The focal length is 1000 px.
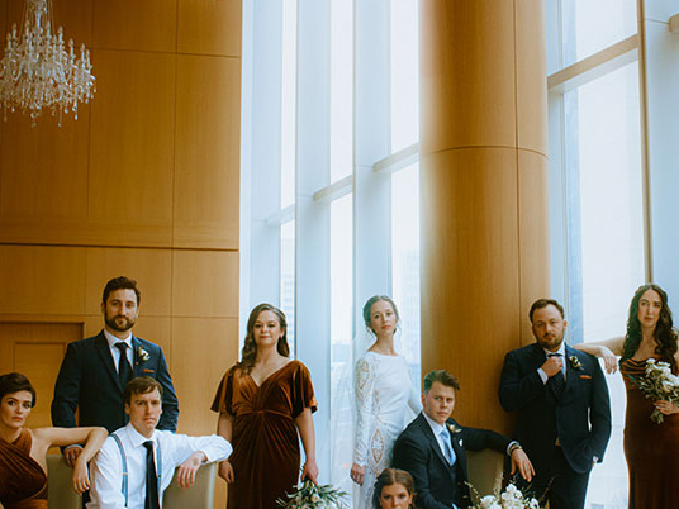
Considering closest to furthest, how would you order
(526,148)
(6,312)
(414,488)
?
(414,488) → (526,148) → (6,312)

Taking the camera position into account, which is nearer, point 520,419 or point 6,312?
point 520,419

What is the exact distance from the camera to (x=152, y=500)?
4644mm

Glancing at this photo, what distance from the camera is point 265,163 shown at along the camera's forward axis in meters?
13.4

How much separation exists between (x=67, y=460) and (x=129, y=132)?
675 centimetres

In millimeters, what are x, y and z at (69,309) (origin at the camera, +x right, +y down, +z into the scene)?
(-2738, 571, 10513)

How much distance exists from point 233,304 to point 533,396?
222 inches

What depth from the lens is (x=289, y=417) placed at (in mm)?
5167

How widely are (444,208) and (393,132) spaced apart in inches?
153

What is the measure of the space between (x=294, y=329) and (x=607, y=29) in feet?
19.2

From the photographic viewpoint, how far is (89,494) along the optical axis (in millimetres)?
4517

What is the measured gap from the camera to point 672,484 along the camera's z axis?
5.20 m

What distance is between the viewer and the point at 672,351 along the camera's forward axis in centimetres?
538

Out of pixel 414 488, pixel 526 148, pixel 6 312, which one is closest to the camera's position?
pixel 414 488

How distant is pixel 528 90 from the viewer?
6.29 m

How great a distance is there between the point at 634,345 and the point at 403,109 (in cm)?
485

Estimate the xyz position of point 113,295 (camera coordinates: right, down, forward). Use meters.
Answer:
(-1.15, 0.21, 5.24)

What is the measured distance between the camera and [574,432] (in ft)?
17.9

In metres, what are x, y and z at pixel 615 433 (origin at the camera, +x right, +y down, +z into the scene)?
(1.98, 1.29, 6.97)

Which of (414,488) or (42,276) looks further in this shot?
(42,276)

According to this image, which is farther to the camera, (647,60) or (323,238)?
(323,238)

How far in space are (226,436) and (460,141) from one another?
2.31 metres

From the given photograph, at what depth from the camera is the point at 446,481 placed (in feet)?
16.8
